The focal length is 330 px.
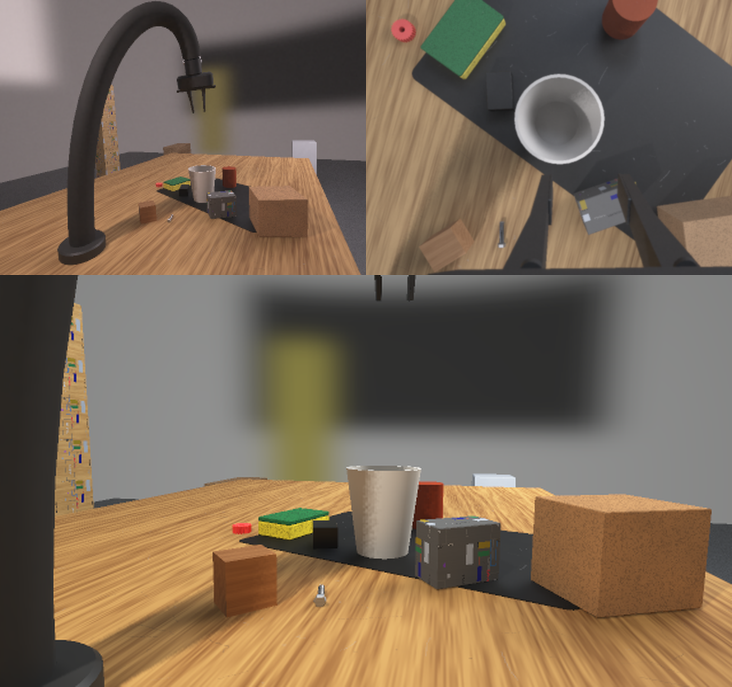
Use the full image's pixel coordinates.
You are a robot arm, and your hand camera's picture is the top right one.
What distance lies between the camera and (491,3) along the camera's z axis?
1.386ft

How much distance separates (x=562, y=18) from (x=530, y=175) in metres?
0.208

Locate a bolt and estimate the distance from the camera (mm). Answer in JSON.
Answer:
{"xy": [501, 235], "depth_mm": 417}

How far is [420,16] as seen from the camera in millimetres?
423

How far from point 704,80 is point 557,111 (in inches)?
7.93

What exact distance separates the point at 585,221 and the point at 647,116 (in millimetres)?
162

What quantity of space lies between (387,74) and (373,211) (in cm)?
17.4

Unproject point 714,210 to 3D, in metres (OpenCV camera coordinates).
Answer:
(0.191, 0.084, 0.368)

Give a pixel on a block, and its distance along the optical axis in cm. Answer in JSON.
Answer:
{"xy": [447, 245], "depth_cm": 38.0}

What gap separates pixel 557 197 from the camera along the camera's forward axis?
42.4 centimetres

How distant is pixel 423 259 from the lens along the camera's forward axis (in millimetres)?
423

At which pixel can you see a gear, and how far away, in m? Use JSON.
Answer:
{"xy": [399, 29], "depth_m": 0.415}

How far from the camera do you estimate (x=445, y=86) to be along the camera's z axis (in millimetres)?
422

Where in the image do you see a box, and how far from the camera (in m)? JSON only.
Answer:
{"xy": [599, 207], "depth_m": 0.367}

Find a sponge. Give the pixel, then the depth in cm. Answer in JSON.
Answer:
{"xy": [464, 35], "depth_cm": 39.6}

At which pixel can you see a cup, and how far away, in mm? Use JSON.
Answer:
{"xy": [559, 118], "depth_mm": 419}

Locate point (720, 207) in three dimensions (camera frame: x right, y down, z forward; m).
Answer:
(0.203, 0.083, 0.377)

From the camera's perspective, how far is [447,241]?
1.246 ft

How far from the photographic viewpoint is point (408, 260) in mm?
423

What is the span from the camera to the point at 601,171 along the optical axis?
0.424 metres
